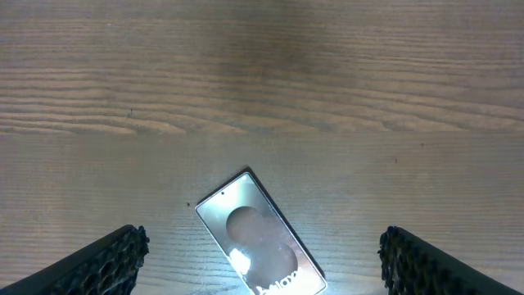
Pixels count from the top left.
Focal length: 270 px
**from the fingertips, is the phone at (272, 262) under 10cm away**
No

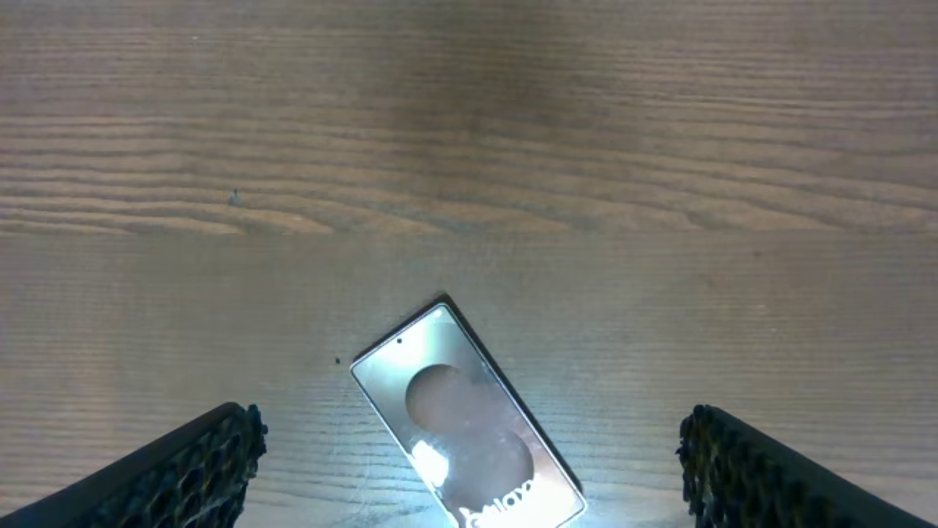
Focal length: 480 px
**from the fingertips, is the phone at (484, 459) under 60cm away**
Yes

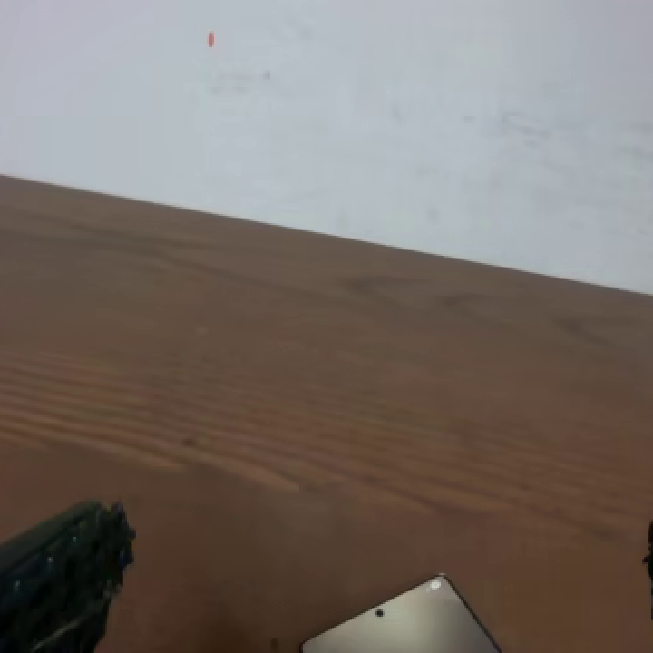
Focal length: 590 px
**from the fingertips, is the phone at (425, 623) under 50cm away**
Yes

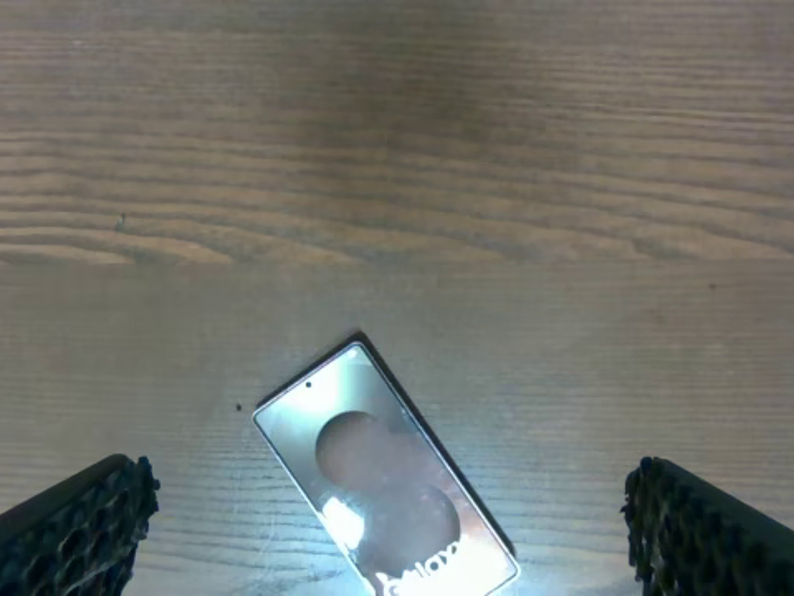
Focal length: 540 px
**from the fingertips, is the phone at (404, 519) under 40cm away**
Yes

